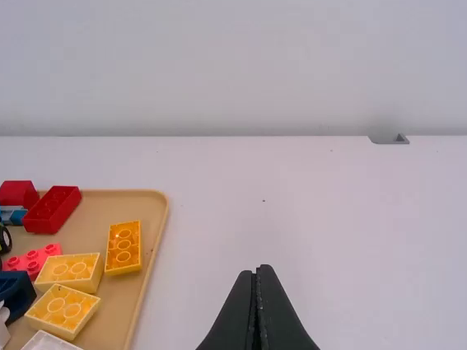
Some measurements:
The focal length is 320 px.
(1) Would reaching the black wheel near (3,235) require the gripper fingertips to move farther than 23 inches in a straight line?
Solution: no
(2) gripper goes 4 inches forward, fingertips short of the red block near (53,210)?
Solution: yes
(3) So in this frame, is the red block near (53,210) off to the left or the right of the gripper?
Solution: left
